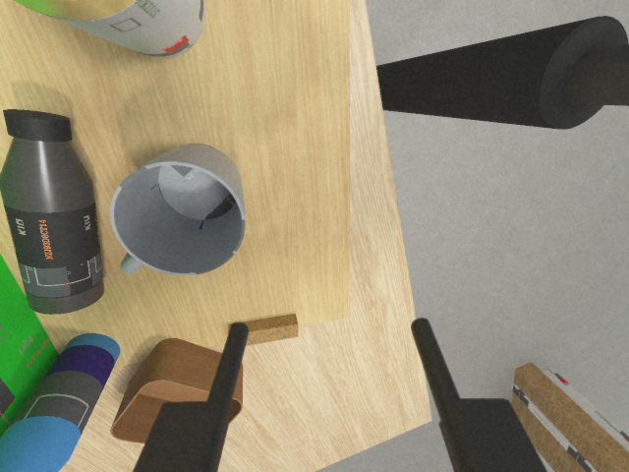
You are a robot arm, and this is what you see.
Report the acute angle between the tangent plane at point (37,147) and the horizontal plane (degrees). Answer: 26
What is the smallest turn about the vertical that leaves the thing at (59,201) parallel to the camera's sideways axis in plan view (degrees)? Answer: 77
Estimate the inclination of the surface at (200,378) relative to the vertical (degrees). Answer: 0
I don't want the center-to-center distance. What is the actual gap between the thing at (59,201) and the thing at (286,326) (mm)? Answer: 119
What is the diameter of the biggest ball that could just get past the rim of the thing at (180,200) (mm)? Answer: 69
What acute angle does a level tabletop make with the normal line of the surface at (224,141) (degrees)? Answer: 90
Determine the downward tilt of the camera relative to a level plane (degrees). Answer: 60
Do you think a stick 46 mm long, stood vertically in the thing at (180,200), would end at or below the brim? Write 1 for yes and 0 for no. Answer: 1
